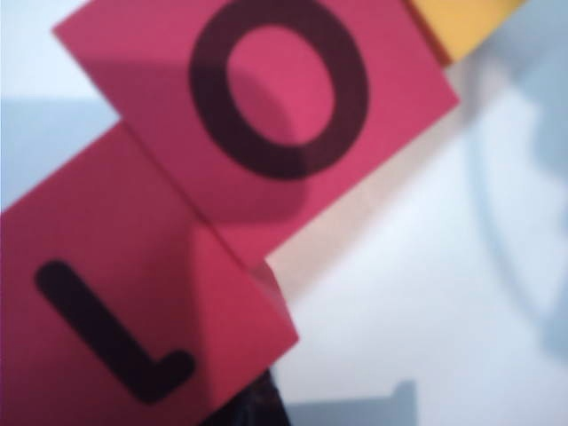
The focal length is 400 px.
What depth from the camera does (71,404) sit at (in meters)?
0.07

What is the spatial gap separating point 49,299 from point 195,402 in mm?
31

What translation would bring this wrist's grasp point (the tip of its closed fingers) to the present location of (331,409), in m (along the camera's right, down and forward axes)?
(0.022, 0.027, 0.039)

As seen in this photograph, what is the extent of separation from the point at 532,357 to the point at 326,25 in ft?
0.45

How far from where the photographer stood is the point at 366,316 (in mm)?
132

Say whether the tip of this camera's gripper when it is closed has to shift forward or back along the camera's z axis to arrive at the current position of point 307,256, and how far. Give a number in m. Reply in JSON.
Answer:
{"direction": "forward", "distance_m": 0.032}

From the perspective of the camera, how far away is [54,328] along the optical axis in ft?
0.22

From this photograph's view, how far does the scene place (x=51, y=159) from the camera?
0.11 m

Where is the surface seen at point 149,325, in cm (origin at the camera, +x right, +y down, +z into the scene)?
(-2.5, 1.9, 7.0)

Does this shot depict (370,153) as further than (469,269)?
No

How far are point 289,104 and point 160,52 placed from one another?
0.02 m

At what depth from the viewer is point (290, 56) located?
0.07 m

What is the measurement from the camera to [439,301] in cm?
13.5

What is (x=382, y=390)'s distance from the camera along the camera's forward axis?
0.446 feet

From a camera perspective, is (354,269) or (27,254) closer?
(27,254)

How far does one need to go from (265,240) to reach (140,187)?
0.075 feet

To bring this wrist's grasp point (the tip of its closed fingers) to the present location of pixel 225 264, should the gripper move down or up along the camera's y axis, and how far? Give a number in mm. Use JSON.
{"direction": "up", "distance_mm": 29}

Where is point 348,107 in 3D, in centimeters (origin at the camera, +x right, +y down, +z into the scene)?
(1.0, -1.8, 7.0)

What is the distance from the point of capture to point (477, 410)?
142mm

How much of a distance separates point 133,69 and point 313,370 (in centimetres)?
10.5

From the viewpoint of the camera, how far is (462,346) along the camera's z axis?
0.14m

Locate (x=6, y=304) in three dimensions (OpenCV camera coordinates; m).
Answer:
(-0.047, 0.015, 0.066)

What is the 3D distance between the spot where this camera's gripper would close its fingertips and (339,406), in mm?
53

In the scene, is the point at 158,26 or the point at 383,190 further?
the point at 383,190
